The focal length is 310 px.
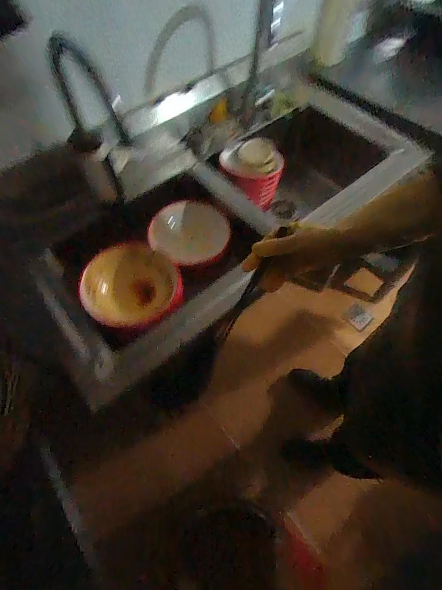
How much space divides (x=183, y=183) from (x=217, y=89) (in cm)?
26.7

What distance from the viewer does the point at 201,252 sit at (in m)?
0.871

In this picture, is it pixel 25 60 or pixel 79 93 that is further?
pixel 79 93

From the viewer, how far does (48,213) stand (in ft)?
2.468

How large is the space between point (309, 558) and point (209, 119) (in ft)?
4.213

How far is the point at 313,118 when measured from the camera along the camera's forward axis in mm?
943

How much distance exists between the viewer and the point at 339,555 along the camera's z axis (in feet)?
2.997

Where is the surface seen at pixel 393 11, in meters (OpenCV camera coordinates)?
(0.605, -0.998, 1.081)

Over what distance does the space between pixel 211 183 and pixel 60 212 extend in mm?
379

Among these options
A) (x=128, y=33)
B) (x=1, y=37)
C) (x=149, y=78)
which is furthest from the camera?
(x=149, y=78)

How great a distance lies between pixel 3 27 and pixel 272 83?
2.186 ft

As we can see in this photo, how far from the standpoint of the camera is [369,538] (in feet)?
3.062

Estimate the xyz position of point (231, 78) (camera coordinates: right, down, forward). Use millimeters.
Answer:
(30, -602, 855)

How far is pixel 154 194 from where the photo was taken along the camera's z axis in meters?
0.810

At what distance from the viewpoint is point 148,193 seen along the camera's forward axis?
31.41 inches

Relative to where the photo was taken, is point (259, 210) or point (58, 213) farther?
point (259, 210)

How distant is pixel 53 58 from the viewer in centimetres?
47.4

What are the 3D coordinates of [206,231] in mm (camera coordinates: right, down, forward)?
(-39, -174, 836)

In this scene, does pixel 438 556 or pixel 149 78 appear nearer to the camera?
pixel 149 78

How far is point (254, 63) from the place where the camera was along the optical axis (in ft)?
2.547

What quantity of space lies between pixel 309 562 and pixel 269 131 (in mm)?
1270

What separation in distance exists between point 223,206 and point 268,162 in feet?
0.532

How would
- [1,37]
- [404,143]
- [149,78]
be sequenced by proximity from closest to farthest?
1. [1,37]
2. [149,78]
3. [404,143]
